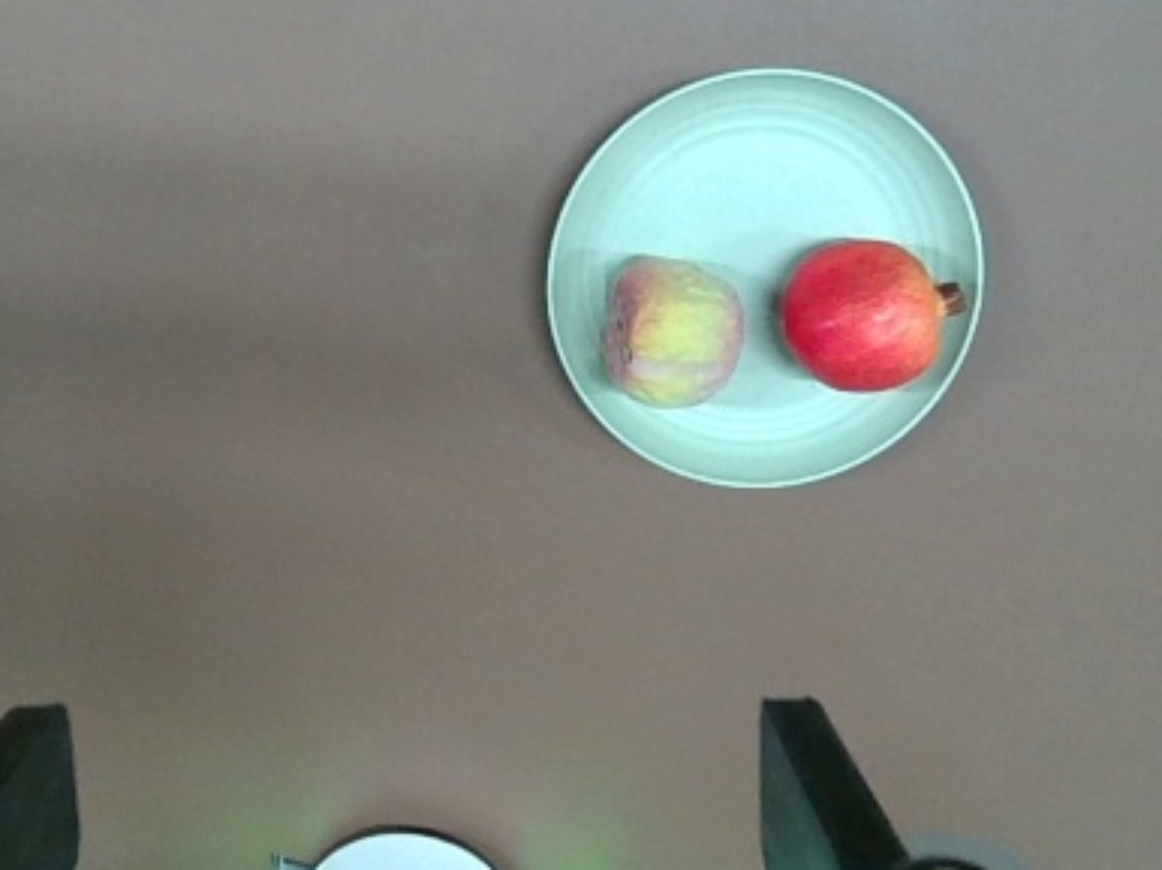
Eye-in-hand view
### Standing equally far from each, which of the plate at x=751, y=167 or the red fruit at x=865, y=311 would call for the longer focal length to fill the shot?
the red fruit

### Is the red fruit at x=865, y=311's pixel x-coordinate greater than half the image width?
yes

### Suppose the red fruit at x=865, y=311 exactly fills one box and the plate at x=751, y=167 exactly fills another. Which box holds the plate at x=751, y=167, the smaller box or the bigger box?
the bigger box

